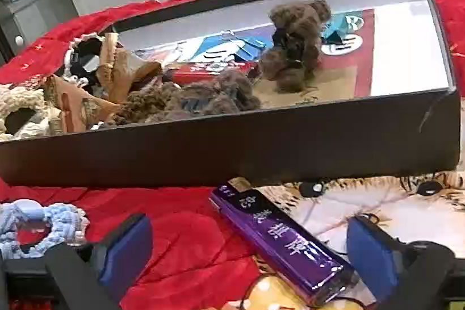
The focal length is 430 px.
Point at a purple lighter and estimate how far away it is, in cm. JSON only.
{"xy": [318, 273], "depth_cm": 14.5}
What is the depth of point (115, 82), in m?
0.324
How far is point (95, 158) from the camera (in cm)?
23.6
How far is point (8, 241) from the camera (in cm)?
17.7
